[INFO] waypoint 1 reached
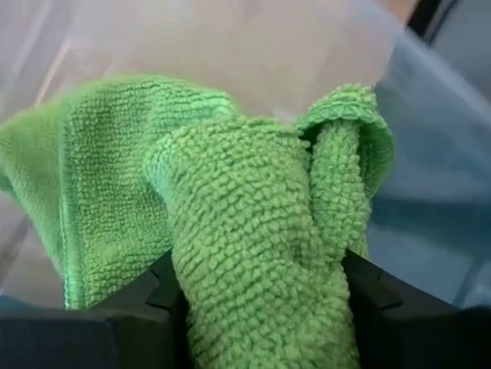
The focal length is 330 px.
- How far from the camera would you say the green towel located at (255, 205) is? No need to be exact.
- 73 mm
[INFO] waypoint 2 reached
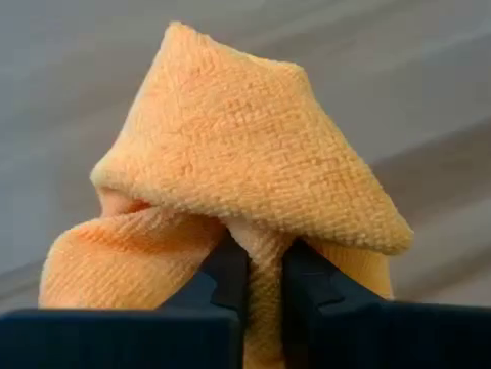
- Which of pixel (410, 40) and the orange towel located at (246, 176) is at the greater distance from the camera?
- pixel (410, 40)
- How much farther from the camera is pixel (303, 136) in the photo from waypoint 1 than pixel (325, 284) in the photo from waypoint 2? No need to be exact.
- 23 mm
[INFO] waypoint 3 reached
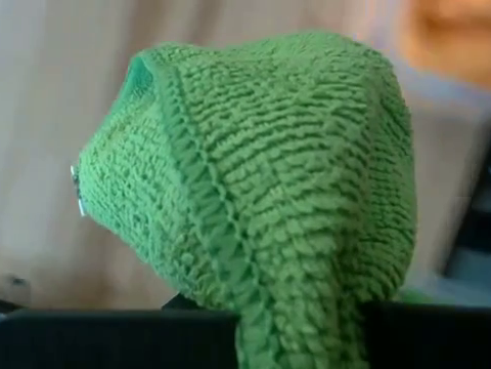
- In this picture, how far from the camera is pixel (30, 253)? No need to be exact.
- 351 mm
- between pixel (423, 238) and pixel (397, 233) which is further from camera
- pixel (423, 238)
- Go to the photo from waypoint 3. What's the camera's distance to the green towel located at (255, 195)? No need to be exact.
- 67 mm
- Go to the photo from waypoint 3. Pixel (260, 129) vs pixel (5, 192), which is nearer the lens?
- pixel (260, 129)
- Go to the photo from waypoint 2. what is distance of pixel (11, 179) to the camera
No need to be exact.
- 129 mm
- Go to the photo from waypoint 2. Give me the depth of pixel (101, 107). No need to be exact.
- 134 mm
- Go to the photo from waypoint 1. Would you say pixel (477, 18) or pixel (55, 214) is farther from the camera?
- pixel (477, 18)
